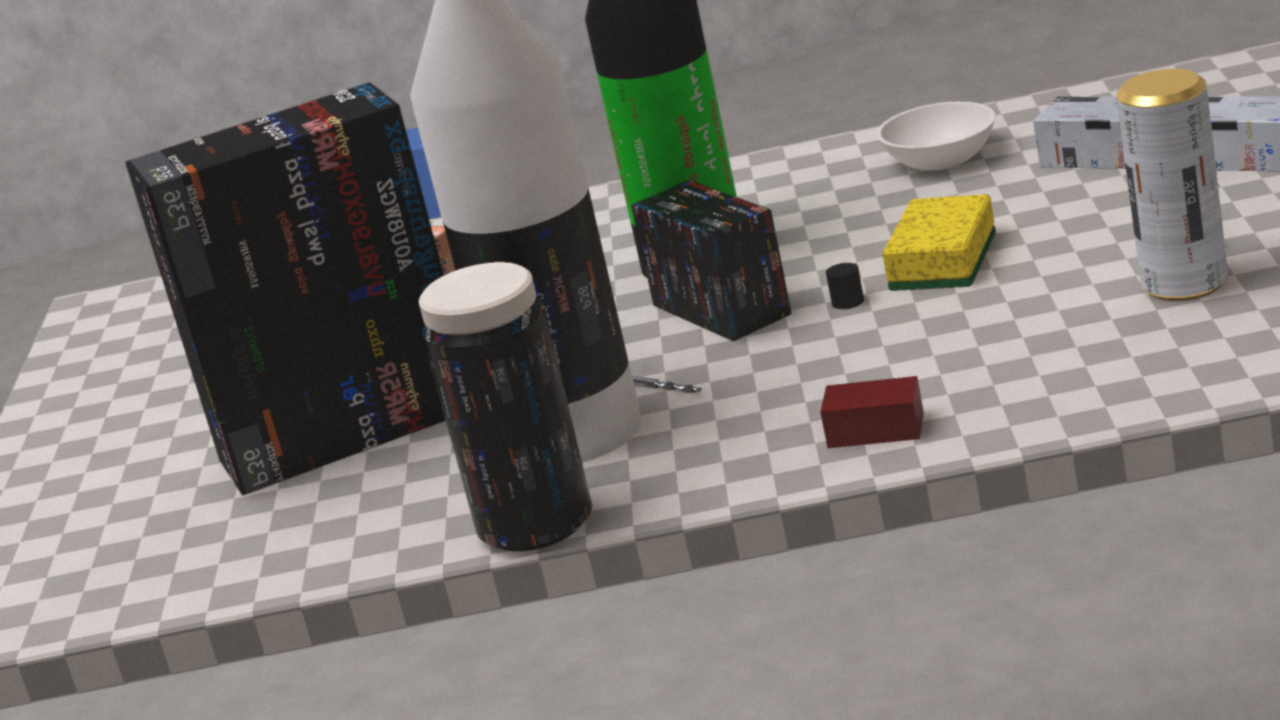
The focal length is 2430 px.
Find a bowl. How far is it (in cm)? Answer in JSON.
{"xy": [937, 134], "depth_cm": 179.4}
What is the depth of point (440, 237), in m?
1.60
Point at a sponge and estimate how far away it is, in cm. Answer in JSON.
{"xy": [939, 243], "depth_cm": 156.4}
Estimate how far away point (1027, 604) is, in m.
2.51
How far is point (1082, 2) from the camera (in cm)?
419.7
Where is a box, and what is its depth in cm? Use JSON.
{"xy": [298, 281], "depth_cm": 147.5}
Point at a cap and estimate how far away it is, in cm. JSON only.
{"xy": [845, 285], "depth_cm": 156.5}
